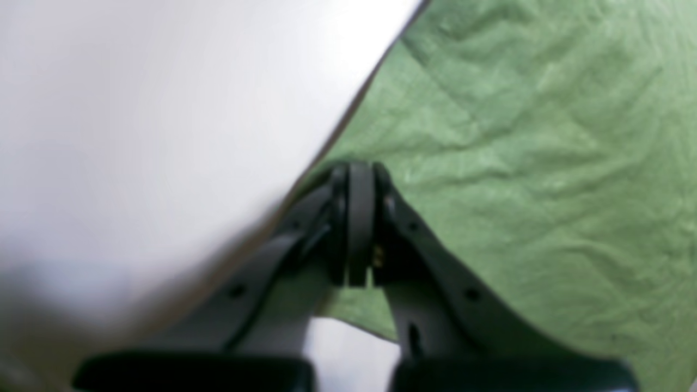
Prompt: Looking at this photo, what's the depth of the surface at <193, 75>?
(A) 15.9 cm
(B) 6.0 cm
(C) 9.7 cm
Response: C

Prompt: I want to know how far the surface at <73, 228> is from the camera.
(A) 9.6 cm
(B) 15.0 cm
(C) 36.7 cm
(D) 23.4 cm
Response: A

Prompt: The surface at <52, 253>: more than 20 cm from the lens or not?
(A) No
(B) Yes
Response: A

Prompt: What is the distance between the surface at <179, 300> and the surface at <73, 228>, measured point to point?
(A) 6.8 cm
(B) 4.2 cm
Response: B

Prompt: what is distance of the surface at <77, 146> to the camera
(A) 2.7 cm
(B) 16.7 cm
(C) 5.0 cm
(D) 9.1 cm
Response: D

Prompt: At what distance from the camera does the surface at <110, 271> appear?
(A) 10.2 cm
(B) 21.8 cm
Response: A

